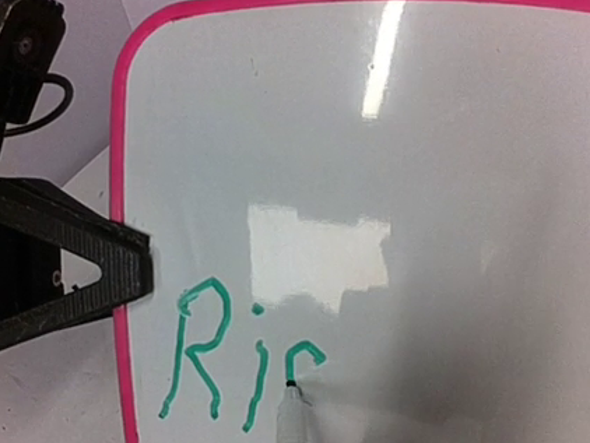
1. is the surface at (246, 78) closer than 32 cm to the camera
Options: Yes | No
Yes
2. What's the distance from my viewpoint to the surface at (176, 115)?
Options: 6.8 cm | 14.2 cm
14.2 cm
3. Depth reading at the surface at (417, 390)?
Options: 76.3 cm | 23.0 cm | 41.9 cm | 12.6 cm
12.6 cm
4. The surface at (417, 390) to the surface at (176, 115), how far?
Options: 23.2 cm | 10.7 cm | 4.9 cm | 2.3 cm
10.7 cm
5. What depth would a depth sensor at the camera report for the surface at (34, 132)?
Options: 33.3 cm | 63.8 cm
63.8 cm
